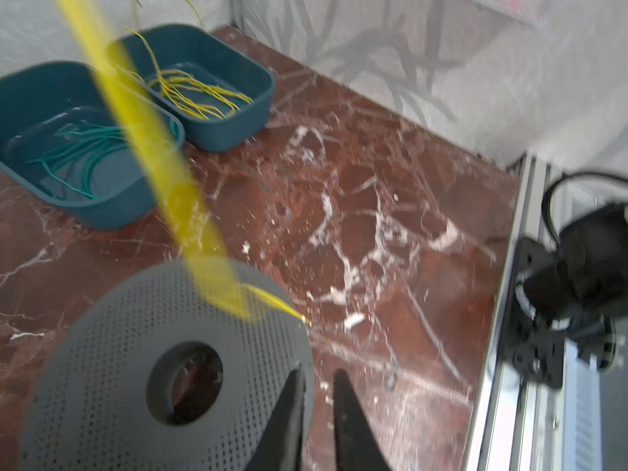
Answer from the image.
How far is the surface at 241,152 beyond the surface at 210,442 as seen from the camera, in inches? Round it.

9

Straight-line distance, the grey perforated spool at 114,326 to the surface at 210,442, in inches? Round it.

5

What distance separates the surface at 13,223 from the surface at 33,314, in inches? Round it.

5

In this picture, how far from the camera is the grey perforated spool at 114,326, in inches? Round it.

9

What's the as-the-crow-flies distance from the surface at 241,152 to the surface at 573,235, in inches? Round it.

17

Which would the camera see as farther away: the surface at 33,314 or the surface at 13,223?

surface at 13,223

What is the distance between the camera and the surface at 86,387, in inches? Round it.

8

